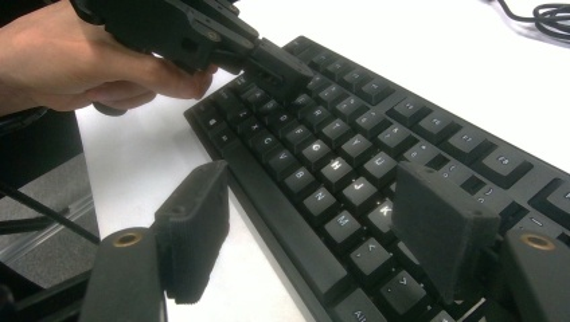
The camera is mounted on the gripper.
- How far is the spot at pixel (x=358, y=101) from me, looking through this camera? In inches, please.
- Somewhere near 7.4 in.
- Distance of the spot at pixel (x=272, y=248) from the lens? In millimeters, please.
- I'd estimate 151 mm.
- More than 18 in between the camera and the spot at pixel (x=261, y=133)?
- No.
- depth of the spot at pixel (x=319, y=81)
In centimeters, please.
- It's roughly 21.3 cm from the lens.
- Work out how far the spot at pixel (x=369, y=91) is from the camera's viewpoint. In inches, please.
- Estimated at 7.5 in.
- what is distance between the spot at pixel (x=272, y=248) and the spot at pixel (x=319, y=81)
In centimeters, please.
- ~12.5 cm
